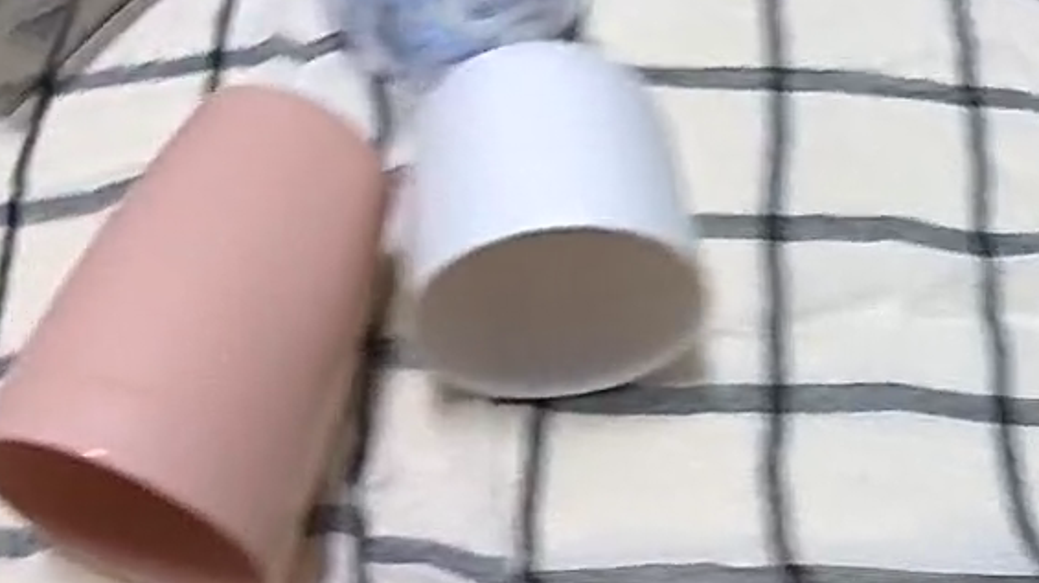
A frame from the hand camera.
If someone pokes the left side of the pink cup at pixel (164, 420) from the camera's perspective, does it slide farther or closer with respect to the white cup at pixel (552, 247)?
A) farther
B) closer
B
Suppose something hits the pink cup at pixel (164, 420) on the side opposite the white cup at pixel (552, 247). Does the pink cup at pixel (164, 420) move right or left in the image?
A) left
B) right
B
